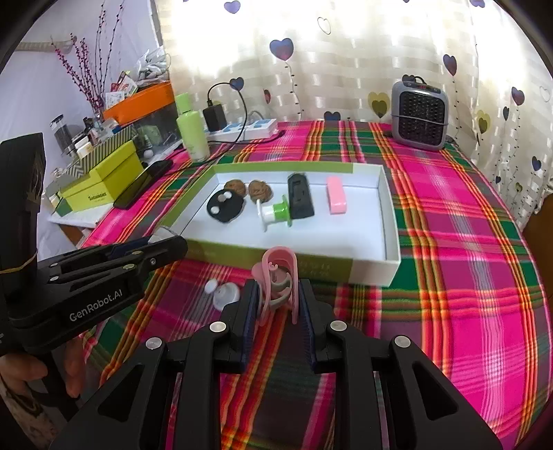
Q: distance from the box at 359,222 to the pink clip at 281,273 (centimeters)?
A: Looks like 13.0 centimeters.
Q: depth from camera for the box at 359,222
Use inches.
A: About 8.5 inches from the camera.
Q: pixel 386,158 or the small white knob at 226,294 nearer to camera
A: Pretty sure it's the small white knob at 226,294.
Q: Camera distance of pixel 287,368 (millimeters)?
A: Pixel 287,368 sits about 131 millimeters away.
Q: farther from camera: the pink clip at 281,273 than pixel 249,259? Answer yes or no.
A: No.
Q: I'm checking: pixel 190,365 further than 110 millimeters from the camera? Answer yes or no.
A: No.
